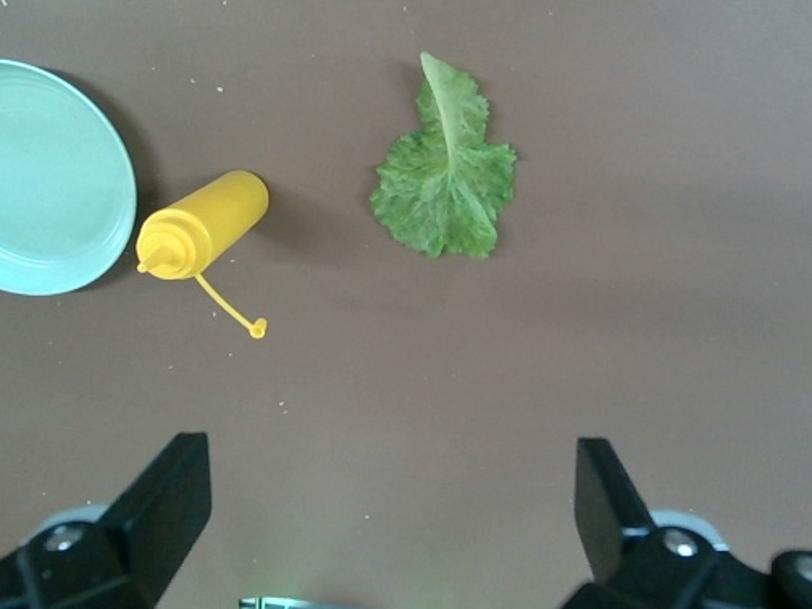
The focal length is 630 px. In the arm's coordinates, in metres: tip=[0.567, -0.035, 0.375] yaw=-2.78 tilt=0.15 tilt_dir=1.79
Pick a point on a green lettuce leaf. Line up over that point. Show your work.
Green lettuce leaf: at (444, 189)
Going straight down, the gripper lands at: (431, 183)
Offset right in the picture ≈ 0.011 m
Offset up in the picture ≈ -0.006 m
Picture right, in the arm's axes = (cos(yaw), sin(yaw)) = (cos(-2.78), sin(-2.78)) = (-0.935, -0.354)
Picture up, in the arm's axes = (-sin(yaw), cos(yaw)) = (0.354, -0.935)
Move = offset right × picture right + offset up × picture up = 0.011 × (-0.935, -0.354) + (-0.006) × (0.354, -0.935) = (-0.012, 0.002) m
Goal = tip + move = (0.567, -0.035) + (-0.012, 0.002) = (0.555, -0.033) m
Distance to move = √((-0.012)² + 0.002²) = 0.012 m
Already lined up (within 0.02 m)? 0.012 < 0.02, so yes
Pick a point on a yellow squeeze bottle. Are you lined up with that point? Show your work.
Yellow squeeze bottle: at (194, 230)
Going straight down, the gripper lands at: (431, 183)
Offset right in the picture ≈ -0.149 m
Offset up in the picture ≈ -0.006 m
Picture right, in the arm's axes = (cos(yaw), sin(yaw)) = (cos(-2.78), sin(-2.78)) = (-0.935, -0.354)
Picture up, in the arm's axes = (-sin(yaw), cos(yaw)) = (0.354, -0.935)
Move = offset right × picture right + offset up × picture up = -0.149 × (-0.935, -0.354) + (-0.006) × (0.354, -0.935) = (0.137, 0.058) m
Goal = tip + move = (0.567, -0.035) + (0.137, 0.058) = (0.704, 0.023) m
Distance to move = √(0.137² + 0.058²) = 0.149 m
Lined up (within 0.02 m)? 0.149 ≥ 0.02, so no
